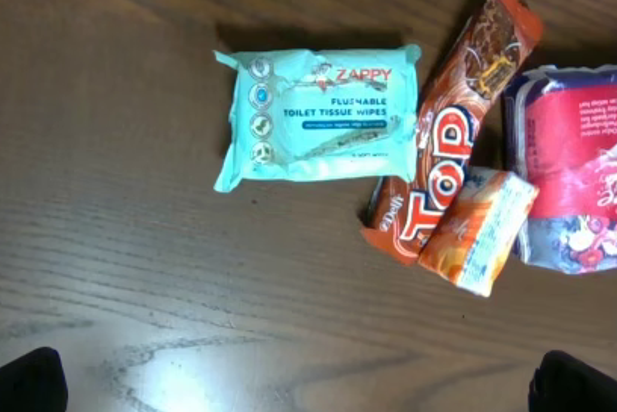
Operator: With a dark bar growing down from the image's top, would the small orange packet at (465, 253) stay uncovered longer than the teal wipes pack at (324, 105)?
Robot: Yes.
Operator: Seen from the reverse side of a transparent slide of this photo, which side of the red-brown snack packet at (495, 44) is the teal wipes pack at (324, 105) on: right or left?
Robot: Right.
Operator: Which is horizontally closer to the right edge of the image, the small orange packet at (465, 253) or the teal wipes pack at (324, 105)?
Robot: The small orange packet.
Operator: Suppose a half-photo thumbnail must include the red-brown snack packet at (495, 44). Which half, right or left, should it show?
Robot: Right.
